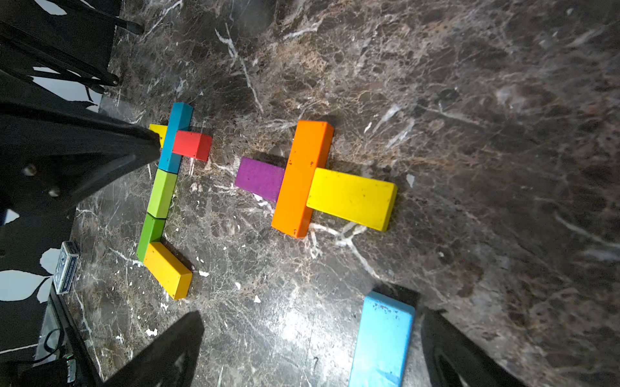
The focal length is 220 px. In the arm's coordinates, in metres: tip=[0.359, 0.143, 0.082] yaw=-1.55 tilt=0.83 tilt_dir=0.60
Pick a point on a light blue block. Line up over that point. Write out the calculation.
Light blue block: pixel (382, 338)
Spot straight below the gripper: (360, 294)
Offset right in the picture ~ 0.018 m
Offset up in the picture ~ -0.019 m
Picture right, in the arm's axes = (cos(yaw), sin(yaw)) = (cos(-1.55), sin(-1.55)) = (0.021, -1.000)
Picture up, in the arm's axes = (-sin(yaw), cos(yaw)) = (1.000, 0.021)
Move = offset right * picture right + offset up * picture up = 0.018 * (0.021, -1.000) + (-0.019) * (1.000, 0.021) = (-0.019, -0.018) m
Target = tip + move = (0.359, 0.143) + (-0.019, -0.018) = (0.340, 0.125) m
Length of the move = sqrt((-0.019)**2 + (-0.018)**2) = 0.026 m
Lined up to begin with (within 0.02 m)? 0.026 >= 0.02, so no
